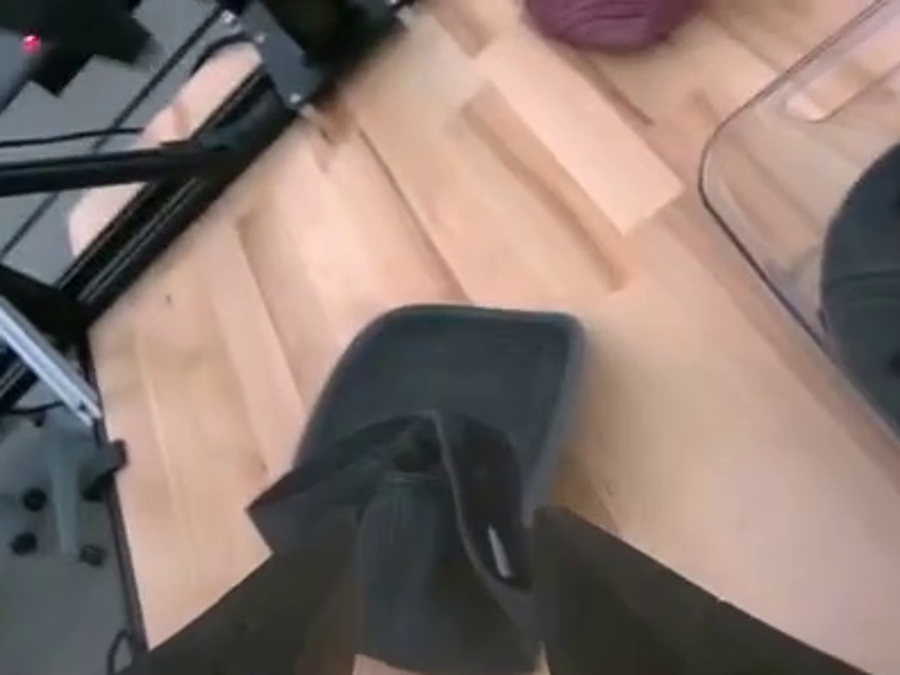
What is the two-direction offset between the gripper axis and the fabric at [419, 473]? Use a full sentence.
The sideways and vertical offset from the gripper's axis to the fabric at [419, 473] is 1.0cm right and 11.6cm down.
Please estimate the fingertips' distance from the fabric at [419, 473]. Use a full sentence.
Distance from the claw tips to the fabric at [419, 473] is estimated at 29.4cm.
